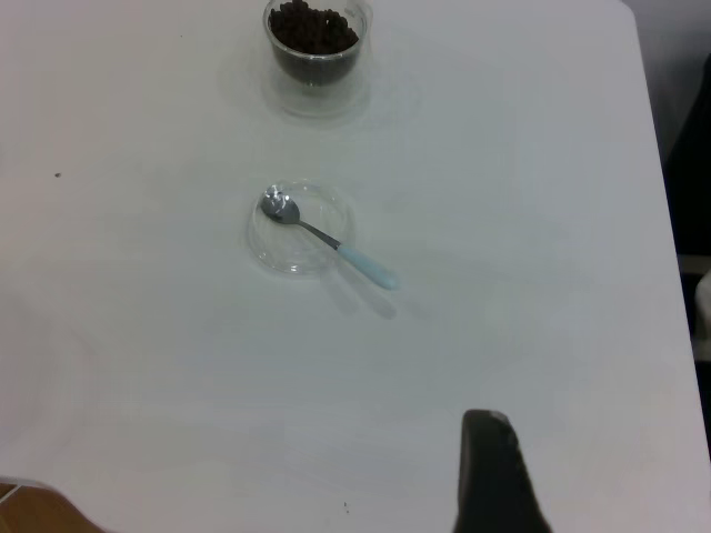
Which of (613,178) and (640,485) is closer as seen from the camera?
(640,485)

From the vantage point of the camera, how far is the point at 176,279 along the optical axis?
51.3 cm

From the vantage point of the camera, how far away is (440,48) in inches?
26.03

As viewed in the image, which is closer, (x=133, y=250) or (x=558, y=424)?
(x=558, y=424)

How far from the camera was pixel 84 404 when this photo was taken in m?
0.46

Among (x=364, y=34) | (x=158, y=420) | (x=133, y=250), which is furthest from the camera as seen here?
(x=364, y=34)

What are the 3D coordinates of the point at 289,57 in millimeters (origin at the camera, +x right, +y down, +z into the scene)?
(-48, -172, 542)

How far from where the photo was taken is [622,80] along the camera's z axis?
65.6cm

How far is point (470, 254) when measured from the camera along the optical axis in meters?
0.54

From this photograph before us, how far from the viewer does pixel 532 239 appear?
555 mm

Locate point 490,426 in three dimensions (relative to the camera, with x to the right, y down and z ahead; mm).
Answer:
(24, 27, 117)

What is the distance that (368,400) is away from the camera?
0.48m

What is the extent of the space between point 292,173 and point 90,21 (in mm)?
261

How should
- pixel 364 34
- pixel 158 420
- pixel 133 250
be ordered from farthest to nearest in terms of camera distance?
1. pixel 364 34
2. pixel 133 250
3. pixel 158 420

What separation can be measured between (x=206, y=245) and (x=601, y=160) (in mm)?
352

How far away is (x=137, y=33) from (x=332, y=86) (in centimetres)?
19.3

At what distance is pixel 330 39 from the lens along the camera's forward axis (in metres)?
0.56

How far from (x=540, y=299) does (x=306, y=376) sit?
19.3cm

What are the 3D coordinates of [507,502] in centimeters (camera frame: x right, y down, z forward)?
(2.1, 3.1, 9.2)

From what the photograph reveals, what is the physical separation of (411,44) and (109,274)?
361 millimetres

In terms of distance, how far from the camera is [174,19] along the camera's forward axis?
0.66m

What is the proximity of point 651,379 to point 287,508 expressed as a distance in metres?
0.28

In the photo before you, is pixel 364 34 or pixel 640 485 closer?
pixel 640 485
